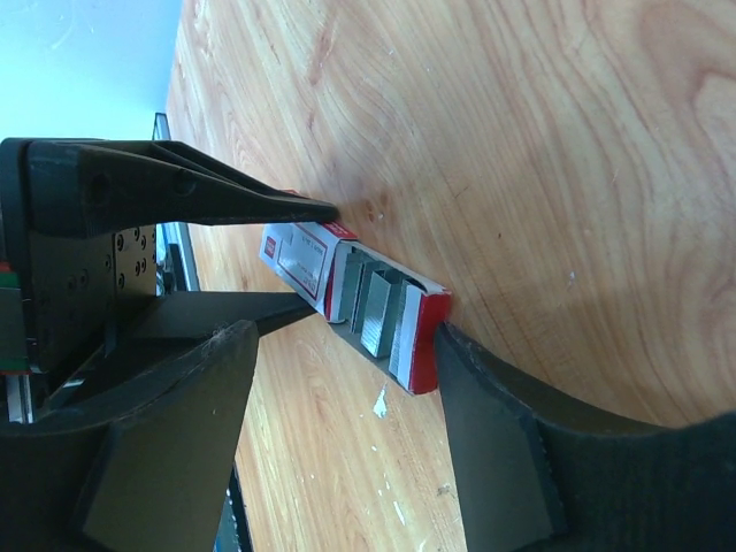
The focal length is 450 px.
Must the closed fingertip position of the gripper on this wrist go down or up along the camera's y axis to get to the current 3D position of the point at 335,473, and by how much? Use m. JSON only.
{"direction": "down", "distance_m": 0.080}

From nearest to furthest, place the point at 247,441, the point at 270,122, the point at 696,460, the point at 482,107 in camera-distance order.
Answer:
the point at 696,460 → the point at 482,107 → the point at 270,122 → the point at 247,441

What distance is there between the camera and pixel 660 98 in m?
0.095

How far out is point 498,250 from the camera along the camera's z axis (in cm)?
13.3

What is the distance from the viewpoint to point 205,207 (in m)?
0.154

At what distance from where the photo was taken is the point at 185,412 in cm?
9.1

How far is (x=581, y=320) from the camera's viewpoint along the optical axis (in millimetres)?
111

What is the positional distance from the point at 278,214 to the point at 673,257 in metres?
0.134

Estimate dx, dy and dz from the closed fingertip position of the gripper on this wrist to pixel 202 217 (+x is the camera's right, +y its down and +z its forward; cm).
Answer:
(-4.9, -3.9, 0.5)

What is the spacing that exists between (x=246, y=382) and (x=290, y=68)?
0.611 feet

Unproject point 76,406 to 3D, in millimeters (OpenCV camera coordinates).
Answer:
(-51, 24, 78)

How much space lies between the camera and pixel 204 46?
0.405 meters

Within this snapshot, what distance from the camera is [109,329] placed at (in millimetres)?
162

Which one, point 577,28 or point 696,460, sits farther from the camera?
point 577,28

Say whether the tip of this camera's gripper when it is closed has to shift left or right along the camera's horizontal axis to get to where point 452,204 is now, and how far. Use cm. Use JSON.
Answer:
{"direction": "right", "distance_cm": 3.5}

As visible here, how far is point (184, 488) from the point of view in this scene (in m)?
0.091

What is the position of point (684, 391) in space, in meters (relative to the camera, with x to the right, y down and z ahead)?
(0.067, 0.025, 0.093)

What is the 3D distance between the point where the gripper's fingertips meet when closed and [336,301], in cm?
4.3

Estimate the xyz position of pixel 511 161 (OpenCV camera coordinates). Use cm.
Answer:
(4.2, -3.2, 12.8)

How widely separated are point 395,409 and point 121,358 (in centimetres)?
10.2

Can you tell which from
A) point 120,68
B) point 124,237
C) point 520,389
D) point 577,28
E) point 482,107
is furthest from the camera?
point 120,68

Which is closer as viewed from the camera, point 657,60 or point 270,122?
point 657,60

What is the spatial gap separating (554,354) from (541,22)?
0.290 feet

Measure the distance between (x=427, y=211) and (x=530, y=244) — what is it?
0.045 metres

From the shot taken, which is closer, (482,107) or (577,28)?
(577,28)

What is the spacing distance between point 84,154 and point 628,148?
0.421 ft

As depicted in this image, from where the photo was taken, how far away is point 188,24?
1.489 ft
